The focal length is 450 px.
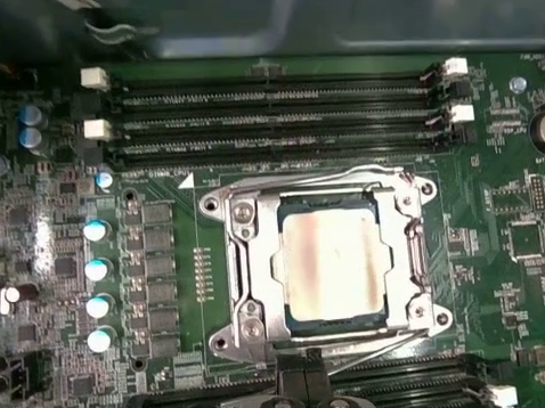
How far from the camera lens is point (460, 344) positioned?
194mm

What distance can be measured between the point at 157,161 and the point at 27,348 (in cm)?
8.7

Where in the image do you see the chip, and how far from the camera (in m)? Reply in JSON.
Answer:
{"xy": [332, 262], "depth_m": 0.182}

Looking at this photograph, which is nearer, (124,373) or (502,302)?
(124,373)

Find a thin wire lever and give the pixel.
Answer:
(373, 355)

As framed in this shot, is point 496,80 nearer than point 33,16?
No

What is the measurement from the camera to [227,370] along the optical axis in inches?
7.09

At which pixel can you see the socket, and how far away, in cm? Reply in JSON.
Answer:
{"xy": [413, 250], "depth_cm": 19.0}

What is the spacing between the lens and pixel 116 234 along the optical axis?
0.591ft

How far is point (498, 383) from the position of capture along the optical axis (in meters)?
0.181

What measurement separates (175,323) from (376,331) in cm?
8.0

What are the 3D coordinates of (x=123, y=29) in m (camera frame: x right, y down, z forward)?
(-0.055, -0.065, 0.166)

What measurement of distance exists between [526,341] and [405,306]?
0.201 ft

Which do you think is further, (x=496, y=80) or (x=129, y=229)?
(x=496, y=80)

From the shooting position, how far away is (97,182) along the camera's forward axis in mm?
181

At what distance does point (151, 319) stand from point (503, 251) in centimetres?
15.3

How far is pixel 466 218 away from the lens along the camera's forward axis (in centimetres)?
20.0

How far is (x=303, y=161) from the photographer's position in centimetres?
19.2

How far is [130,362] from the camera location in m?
0.176

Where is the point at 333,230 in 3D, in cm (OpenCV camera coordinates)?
(2.5, 1.1, 18.3)
